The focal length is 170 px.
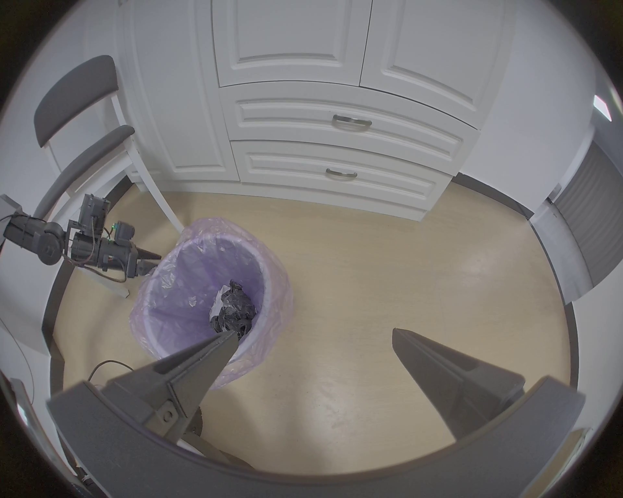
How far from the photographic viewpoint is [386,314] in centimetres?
45.4

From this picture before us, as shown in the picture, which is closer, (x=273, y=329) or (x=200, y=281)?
(x=273, y=329)

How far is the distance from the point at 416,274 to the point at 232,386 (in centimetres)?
66.0

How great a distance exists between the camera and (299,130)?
44.4cm

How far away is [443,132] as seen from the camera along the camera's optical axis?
0.352 m

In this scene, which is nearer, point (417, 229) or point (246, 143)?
point (246, 143)

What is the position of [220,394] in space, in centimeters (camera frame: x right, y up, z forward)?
(-23.0, -36.7, 31.0)

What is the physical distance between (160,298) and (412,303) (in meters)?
0.648

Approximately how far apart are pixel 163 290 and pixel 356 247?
1.824 ft

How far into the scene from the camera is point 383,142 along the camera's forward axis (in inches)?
16.95

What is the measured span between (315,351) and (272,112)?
67.8 cm

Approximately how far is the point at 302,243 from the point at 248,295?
0.978 feet

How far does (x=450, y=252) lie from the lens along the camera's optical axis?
0.598 m

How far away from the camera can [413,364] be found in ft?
0.216

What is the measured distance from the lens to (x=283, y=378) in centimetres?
35.1

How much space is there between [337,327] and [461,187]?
1355mm

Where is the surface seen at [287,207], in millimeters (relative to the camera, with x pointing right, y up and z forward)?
(-98, 172, 681)

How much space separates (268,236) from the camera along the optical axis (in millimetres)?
594

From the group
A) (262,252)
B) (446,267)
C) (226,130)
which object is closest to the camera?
(262,252)

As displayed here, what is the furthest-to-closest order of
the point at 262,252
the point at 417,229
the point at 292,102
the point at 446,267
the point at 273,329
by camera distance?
the point at 417,229, the point at 446,267, the point at 292,102, the point at 262,252, the point at 273,329

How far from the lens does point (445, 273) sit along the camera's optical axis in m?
0.540

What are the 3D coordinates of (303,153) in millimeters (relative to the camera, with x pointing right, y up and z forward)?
(-25, 318, 513)

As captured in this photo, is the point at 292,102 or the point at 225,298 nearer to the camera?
the point at 225,298
